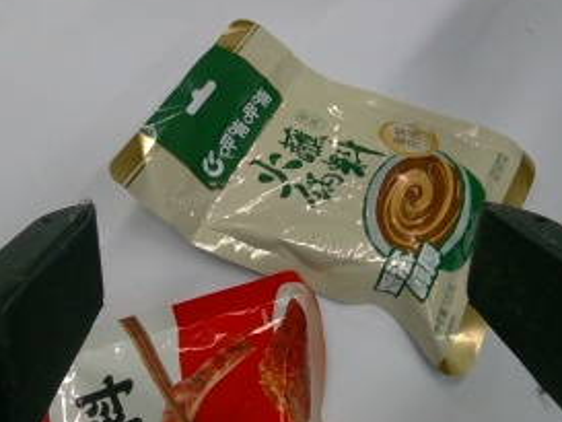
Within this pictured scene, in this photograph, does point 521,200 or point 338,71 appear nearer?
point 521,200

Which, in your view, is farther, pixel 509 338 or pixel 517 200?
pixel 517 200

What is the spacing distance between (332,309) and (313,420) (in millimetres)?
47

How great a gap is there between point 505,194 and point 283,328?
12.8 centimetres

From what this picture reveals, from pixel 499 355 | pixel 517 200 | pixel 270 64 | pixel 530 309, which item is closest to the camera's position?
pixel 530 309

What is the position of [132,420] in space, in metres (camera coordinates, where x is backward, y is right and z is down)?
(-0.167, -0.057, 0.080)

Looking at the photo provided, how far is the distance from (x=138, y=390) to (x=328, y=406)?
2.97 inches

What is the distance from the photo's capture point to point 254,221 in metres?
0.21

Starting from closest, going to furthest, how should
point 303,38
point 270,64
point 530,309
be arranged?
point 530,309 → point 270,64 → point 303,38

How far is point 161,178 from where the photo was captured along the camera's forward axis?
0.20m

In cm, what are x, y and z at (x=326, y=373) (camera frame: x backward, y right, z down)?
(-18.9, 1.8, 6.7)

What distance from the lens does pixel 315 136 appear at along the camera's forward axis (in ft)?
0.78

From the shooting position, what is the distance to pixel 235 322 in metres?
0.18

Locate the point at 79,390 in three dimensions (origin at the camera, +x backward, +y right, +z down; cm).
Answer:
(-17.4, -8.1, 7.2)

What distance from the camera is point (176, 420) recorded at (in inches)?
6.43

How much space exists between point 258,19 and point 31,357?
0.26 meters

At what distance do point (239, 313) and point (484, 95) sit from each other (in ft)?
0.60

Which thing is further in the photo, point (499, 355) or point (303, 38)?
point (303, 38)

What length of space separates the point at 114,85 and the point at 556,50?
263 millimetres

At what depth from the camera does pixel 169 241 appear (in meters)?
0.21

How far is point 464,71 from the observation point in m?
0.27

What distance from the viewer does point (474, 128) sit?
0.24 m

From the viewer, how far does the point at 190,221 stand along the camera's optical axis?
0.20 metres
